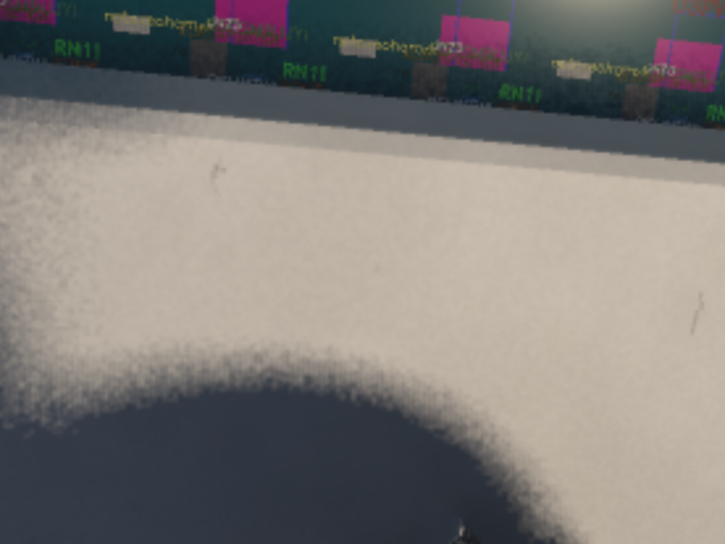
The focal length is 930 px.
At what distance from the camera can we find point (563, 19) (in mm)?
739

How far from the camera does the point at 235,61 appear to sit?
0.757 metres

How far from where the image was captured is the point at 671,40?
741mm

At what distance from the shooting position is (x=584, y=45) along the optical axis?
744 millimetres

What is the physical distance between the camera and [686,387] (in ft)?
0.349

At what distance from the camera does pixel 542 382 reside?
10.7cm

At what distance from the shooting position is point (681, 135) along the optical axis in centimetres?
11.5

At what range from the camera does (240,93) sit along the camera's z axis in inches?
4.50
